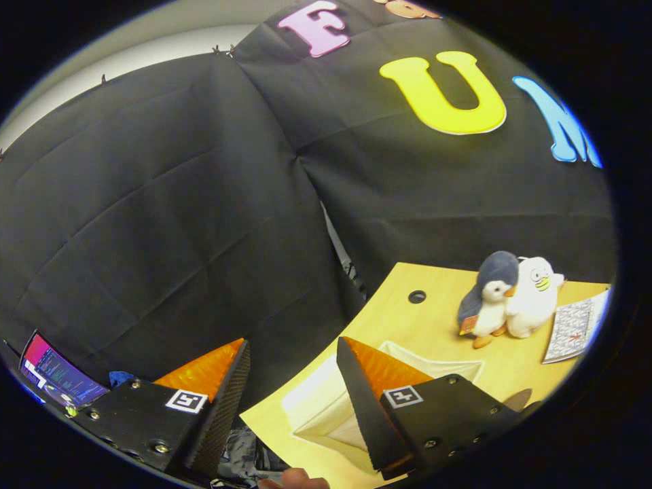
Question: is point (x=384, y=282) closer than 0.47 metres to the camera
A: No B: Yes
Answer: A

Question: How far from the camera would you say the yellow wooden table seen at (x=394, y=319) is?
A: 0.281 metres B: 0.577 metres C: 0.136 metres
Answer: B

Question: For this photo, is point (x=441, y=157) or point (x=377, y=193) closer to the camera?
A: point (x=377, y=193) B: point (x=441, y=157)
Answer: B

